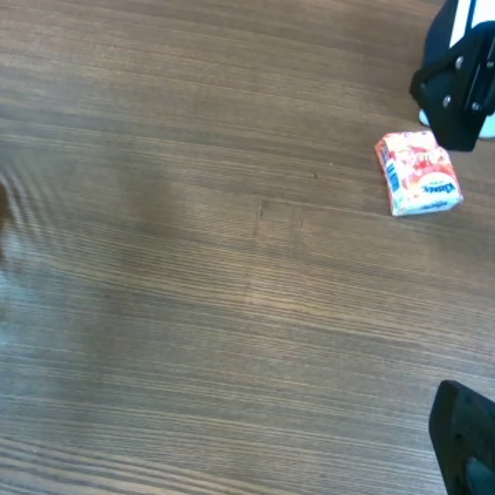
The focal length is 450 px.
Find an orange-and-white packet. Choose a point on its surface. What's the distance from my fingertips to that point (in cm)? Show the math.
Where the fingertips would meet: pixel (205, 406), depth ≈ 9.5 cm
Orange-and-white packet: pixel (424, 190), depth ≈ 37.2 cm
Ahead = object depth - fingertip depth = 37.2 - 9.5 = 27.7 cm
Right of the fingertips ≈ 18.1 cm
Down from the fingertips ≈ -8.3 cm
Total distance = sqrt(ahead^2 + right^2 + down^2) = sqrt(27.7^2 + 18.1^2 + (-8.3)^2) = 34.1 cm
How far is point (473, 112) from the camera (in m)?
0.240
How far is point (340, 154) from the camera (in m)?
0.414
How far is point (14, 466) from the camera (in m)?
0.303
